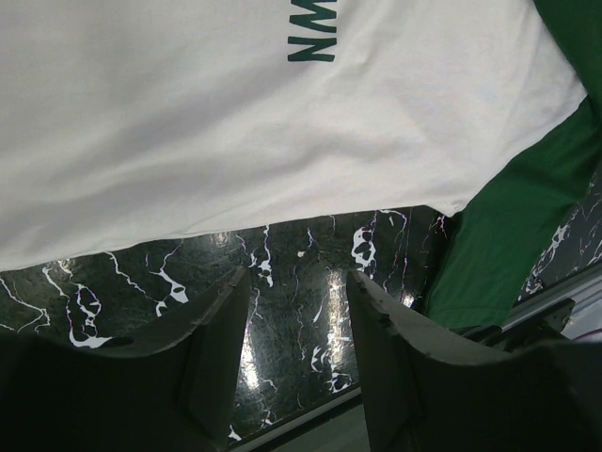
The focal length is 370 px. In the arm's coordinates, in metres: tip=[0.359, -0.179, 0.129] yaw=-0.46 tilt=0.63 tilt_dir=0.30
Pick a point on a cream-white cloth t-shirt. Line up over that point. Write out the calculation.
Cream-white cloth t-shirt: at (160, 118)
Where the gripper would land: (220, 193)
Gap right in the picture ≈ -0.029 m
Gap up in the picture ≈ 0.048 m
Picture right, in the arm's axes = (cos(yaw), sin(yaw)) = (cos(-0.46), sin(-0.46)) = (0.896, -0.444)
Picture up, in the arm's axes = (-sin(yaw), cos(yaw)) = (0.444, 0.896)
Move = gap right × picture right + gap up × picture up = -0.029 × (0.896, -0.444) + 0.048 × (0.444, 0.896) = (-0.005, 0.056) m
New position = tip + move = (0.359, -0.179) + (-0.005, 0.056) = (0.354, -0.123) m
Distance to move = √((-0.005)² + 0.056²) = 0.056 m
Already lined up (within 0.02 m)? 0.056 ≥ 0.02, so no
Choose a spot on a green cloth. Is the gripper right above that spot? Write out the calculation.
Green cloth: at (509, 223)
Where the gripper would land: (220, 193)
Gap right in the picture ≈ 0.327 m
Gap up in the picture ≈ -0.088 m
Picture right, in the arm's axes = (cos(yaw), sin(yaw)) = (cos(-0.46), sin(-0.46)) = (0.896, -0.444)
Picture up, in the arm's axes = (-sin(yaw), cos(yaw)) = (0.444, 0.896)
Move = gap right × picture right + gap up × picture up = 0.327 × (0.896, -0.444) + (-0.088) × (0.444, 0.896) = (0.254, -0.224) m
New position = tip + move = (0.359, -0.179) + (0.254, -0.224) = (0.613, -0.403) m
Distance to move = √(0.254² + (-0.224)²) = 0.339 m
Lined up (within 0.02 m)? 0.339 ≥ 0.02, so no
